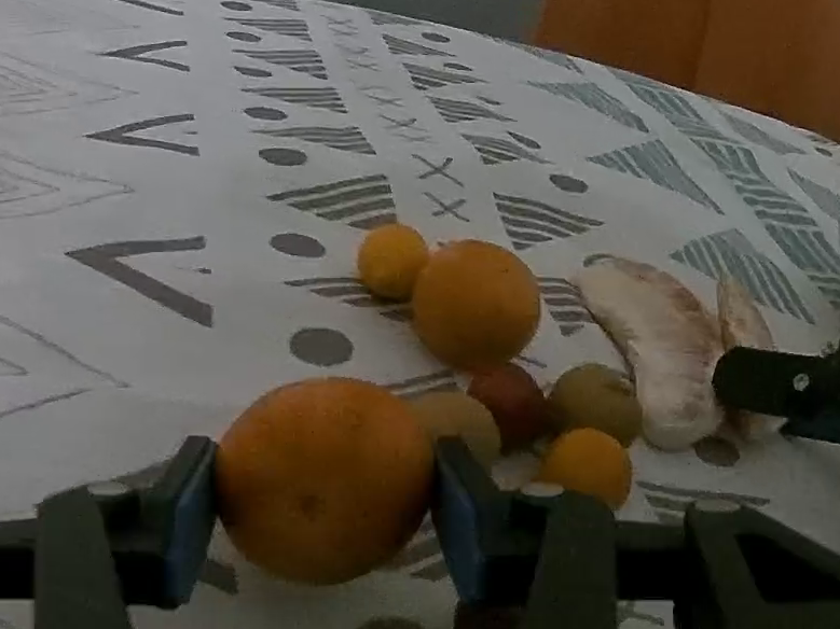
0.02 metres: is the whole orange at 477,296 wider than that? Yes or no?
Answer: yes
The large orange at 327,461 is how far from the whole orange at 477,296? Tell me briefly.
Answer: approx 0.112 metres
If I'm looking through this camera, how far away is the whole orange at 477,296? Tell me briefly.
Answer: Estimated at 0.225 metres.
